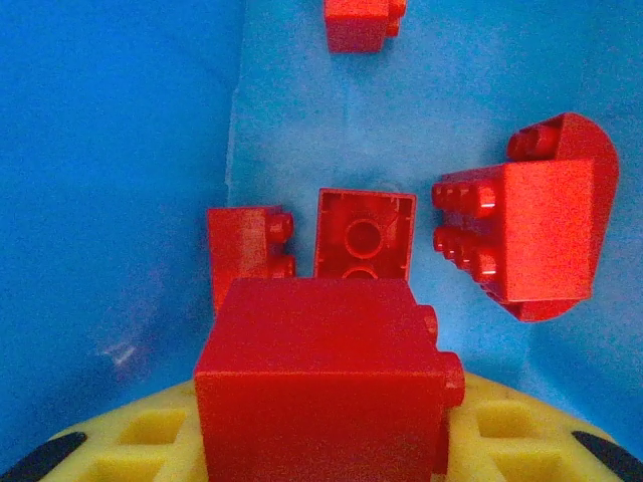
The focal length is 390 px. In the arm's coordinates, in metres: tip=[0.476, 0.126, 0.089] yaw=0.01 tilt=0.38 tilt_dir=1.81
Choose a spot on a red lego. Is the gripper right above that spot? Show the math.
Red lego: pixel (325, 379)
Spot straight below the gripper: (327, 389)
Offset right in the image ≈ 0.003 m
Offset up in the image ≈ 0.018 m
Image right, in the arm's axes = (cos(yaw), sin(yaw)) = (cos(0.01), sin(0.01)) = (1.000, 0.010)
Image up, in the arm's axes = (-sin(yaw), cos(yaw)) = (-0.010, 1.000)
Move = offset right × image right + offset up × image up = 0.003 × (1.000, 0.010) + 0.018 × (-0.010, 1.000) = (0.003, 0.018) m
Goal = tip + move = (0.476, 0.126) + (0.003, 0.018) = (0.479, 0.144) m
Length of the move = √(0.003² + 0.018²) = 0.018 m
Lined up (within 0.02 m)? 0.018 < 0.02, so yes
